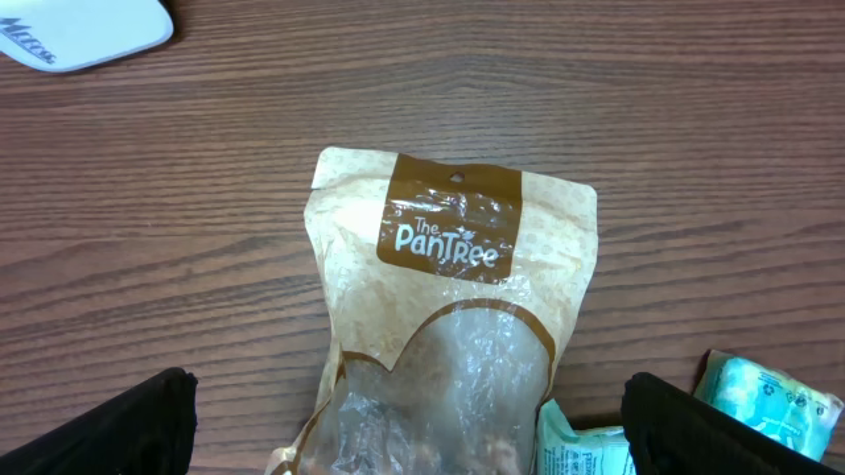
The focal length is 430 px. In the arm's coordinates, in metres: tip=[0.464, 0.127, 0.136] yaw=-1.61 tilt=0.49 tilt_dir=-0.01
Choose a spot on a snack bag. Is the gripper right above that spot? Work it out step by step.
Snack bag: pixel (456, 304)
Spot straight below the gripper: (423, 322)
Offset right in the picture ≈ 0.017 m
Offset up in the picture ≈ 0.008 m
Picture right, in the arm's axes = (cos(yaw), sin(yaw)) = (cos(-1.61), sin(-1.61)) = (-0.039, -0.999)
Picture up, in the arm's axes = (-sin(yaw), cos(yaw)) = (0.999, -0.039)
Move = offset right · picture right + offset up · picture up = 0.017 · (-0.039, -0.999) + 0.008 · (0.999, -0.039) = (0.007, -0.017) m
Goal = tip + move = (0.464, 0.127) + (0.007, -0.017) = (0.471, 0.110) m
Distance to move = √(0.007² + (-0.017)²) = 0.018 m
Lined up (within 0.02 m)? 0.018 < 0.02, so yes
